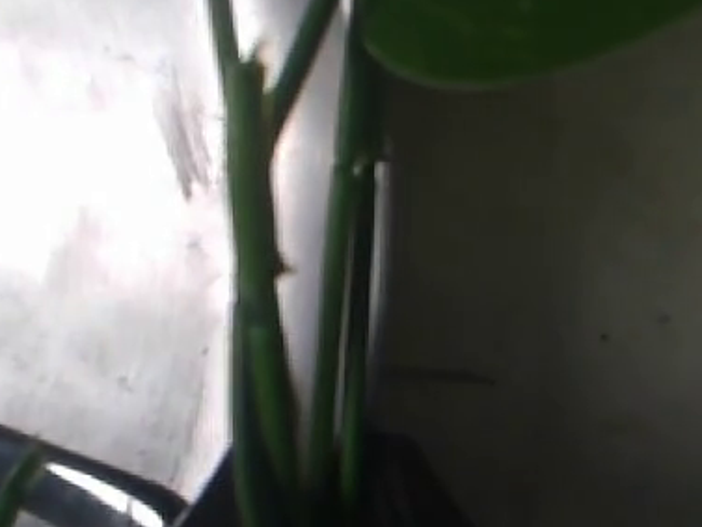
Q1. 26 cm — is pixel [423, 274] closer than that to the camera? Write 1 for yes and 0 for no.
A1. 1

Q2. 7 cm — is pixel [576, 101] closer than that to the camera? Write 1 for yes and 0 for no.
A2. 0

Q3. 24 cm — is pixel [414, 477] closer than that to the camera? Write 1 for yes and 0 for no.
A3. 1

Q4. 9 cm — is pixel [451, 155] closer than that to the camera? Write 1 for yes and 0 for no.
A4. 0

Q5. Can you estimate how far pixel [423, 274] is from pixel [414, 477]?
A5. Roughly 4.2 cm.

